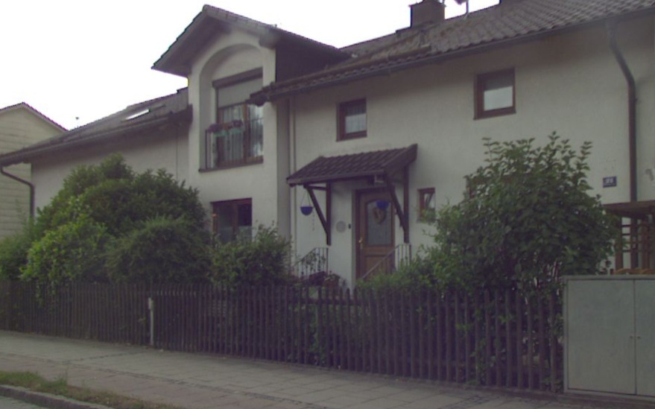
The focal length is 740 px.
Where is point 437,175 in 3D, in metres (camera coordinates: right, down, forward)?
(1.98, -0.50, 13.60)

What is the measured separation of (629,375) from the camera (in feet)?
22.6

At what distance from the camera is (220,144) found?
17.8 metres

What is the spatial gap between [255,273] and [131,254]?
10.0 ft

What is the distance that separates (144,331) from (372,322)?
4.40 m

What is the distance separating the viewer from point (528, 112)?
12514mm

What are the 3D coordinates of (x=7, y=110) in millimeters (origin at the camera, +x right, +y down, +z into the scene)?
(-14562, -4119, 33755)

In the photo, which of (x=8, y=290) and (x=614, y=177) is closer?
(x=614, y=177)

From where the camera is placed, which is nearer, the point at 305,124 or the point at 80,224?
the point at 80,224

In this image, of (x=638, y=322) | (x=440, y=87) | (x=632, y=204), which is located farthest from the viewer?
(x=440, y=87)

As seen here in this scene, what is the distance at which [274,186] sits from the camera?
15839 mm

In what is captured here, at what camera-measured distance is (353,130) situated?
600 inches

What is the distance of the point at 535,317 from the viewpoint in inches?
298

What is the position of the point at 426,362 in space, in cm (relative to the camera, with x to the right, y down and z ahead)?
(112, 174, 834)

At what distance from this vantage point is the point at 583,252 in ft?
24.3

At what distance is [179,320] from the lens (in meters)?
11.3

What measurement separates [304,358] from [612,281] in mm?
4169

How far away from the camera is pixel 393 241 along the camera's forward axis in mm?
14316

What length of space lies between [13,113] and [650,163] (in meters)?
30.2

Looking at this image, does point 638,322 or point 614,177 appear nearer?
point 638,322

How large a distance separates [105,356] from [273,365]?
9.84 ft

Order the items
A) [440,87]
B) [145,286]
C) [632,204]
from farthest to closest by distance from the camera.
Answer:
[440,87]
[145,286]
[632,204]

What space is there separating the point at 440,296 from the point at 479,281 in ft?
1.71
